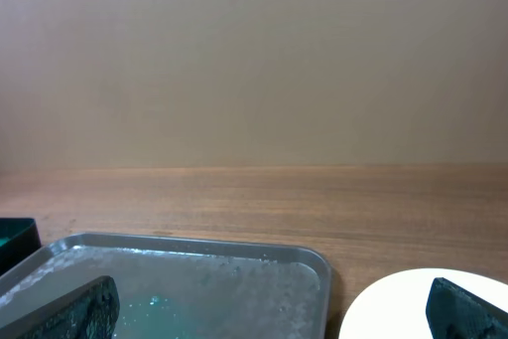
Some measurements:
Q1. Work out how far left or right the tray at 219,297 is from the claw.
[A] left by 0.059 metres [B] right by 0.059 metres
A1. A

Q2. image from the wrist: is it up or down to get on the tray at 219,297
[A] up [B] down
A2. B

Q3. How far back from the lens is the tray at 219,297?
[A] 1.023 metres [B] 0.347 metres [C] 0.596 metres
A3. B

